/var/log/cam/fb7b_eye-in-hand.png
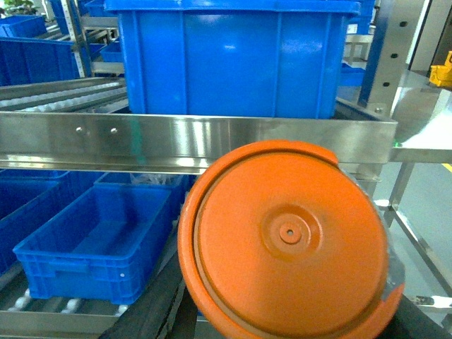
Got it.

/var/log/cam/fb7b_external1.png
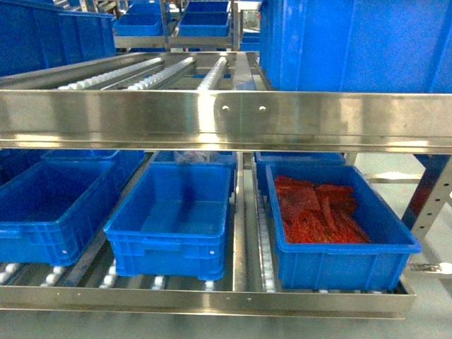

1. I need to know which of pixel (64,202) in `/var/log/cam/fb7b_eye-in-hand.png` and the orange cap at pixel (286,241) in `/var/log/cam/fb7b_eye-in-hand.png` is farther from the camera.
Pixel (64,202) in `/var/log/cam/fb7b_eye-in-hand.png`.
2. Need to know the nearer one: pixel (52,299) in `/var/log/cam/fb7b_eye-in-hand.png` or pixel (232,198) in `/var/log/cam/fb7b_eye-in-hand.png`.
Pixel (232,198) in `/var/log/cam/fb7b_eye-in-hand.png`.
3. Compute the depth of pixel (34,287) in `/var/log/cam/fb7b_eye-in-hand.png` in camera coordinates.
774 millimeters.
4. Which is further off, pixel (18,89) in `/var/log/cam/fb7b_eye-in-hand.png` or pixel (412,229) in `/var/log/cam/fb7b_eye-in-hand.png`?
Pixel (412,229) in `/var/log/cam/fb7b_eye-in-hand.png`.
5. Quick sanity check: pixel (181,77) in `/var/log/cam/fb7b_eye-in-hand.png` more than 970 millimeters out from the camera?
Nope.
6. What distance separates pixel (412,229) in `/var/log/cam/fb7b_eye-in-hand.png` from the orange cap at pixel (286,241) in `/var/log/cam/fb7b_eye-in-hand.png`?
1500 millimeters.
